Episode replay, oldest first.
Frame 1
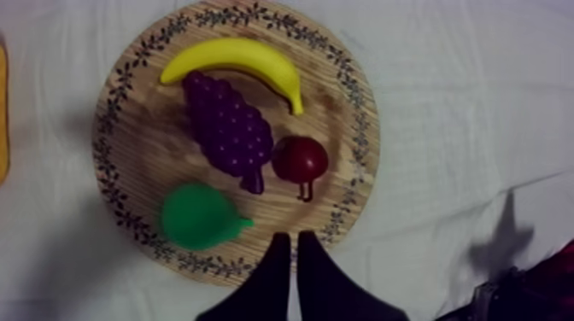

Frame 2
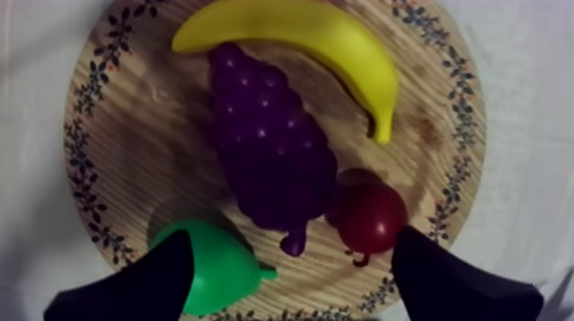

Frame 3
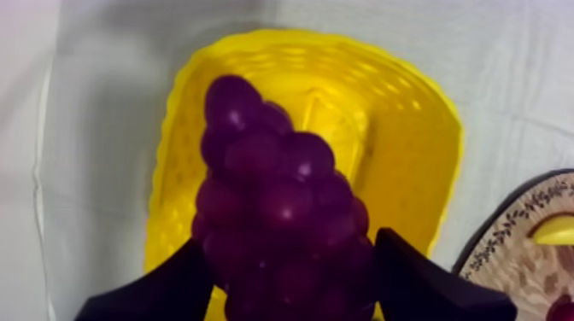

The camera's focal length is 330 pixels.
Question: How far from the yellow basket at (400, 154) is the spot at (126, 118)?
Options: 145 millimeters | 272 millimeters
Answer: 272 millimeters

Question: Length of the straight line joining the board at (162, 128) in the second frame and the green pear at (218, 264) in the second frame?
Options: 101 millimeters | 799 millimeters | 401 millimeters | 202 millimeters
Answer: 101 millimeters

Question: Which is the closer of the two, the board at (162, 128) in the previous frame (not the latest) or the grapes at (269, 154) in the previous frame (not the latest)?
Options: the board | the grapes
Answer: the grapes

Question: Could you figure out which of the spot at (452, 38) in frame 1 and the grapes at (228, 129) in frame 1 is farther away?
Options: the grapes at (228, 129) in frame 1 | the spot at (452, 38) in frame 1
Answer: the spot at (452, 38) in frame 1

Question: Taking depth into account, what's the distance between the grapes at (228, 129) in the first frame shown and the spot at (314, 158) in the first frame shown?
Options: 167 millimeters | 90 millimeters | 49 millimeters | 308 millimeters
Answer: 90 millimeters

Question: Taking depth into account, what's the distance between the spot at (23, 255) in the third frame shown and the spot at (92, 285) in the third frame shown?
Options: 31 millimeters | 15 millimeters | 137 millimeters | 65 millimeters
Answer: 137 millimeters

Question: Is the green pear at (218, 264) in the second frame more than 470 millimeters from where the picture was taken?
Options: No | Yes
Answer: No

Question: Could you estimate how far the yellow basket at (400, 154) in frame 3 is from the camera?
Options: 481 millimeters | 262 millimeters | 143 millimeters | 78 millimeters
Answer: 262 millimeters

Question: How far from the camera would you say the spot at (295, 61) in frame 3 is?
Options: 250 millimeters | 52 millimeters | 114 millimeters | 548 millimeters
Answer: 250 millimeters

